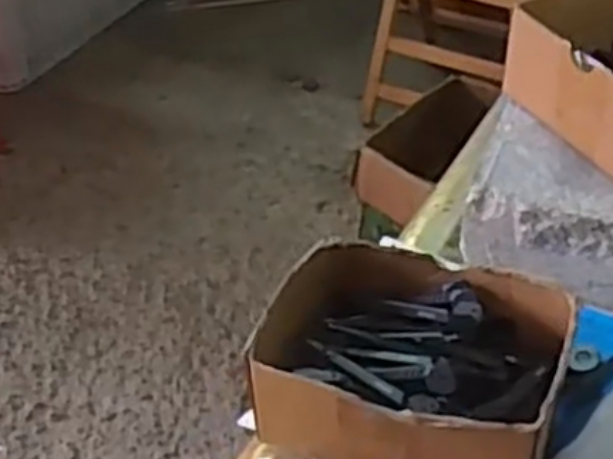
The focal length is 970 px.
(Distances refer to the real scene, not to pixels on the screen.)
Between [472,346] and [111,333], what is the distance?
89.4 cm

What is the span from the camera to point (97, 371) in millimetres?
1329

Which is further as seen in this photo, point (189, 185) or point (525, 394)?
point (189, 185)

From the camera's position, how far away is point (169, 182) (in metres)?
1.61

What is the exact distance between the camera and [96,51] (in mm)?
2010

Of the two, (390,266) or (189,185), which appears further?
(189,185)

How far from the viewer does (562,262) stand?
64.0 cm

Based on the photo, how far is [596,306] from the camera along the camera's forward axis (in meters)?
0.64

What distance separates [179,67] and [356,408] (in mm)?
1599

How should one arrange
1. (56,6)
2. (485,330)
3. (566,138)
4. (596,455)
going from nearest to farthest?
(596,455) < (485,330) < (566,138) < (56,6)

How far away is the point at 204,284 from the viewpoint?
1455mm

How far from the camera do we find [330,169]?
5.473 feet

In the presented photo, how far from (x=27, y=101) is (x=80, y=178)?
0.31 meters

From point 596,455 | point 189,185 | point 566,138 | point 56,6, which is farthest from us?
point 56,6

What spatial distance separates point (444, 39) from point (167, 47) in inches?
23.25

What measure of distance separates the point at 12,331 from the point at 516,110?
92.1cm

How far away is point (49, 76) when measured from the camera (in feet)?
6.32

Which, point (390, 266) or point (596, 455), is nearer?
point (596, 455)

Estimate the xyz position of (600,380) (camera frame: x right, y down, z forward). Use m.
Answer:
(0.175, 0.089, 0.591)

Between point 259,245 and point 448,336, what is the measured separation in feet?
3.17

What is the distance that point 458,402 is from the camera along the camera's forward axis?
536mm

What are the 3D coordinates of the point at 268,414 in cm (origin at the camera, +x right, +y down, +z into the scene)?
(-2.2, 10.4, 55.2)

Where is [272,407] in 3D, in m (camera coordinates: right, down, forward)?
(-0.020, 0.099, 0.548)
